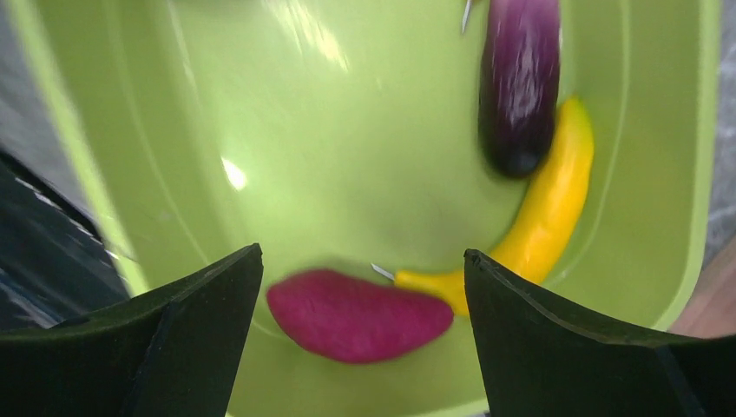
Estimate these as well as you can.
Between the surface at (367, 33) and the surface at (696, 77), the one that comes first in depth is the surface at (696, 77).
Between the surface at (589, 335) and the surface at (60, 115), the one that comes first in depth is the surface at (589, 335).
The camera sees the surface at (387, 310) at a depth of 0.223 m.
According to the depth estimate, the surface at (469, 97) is 0.239 m from the camera.
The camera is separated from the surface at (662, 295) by 0.201 m.
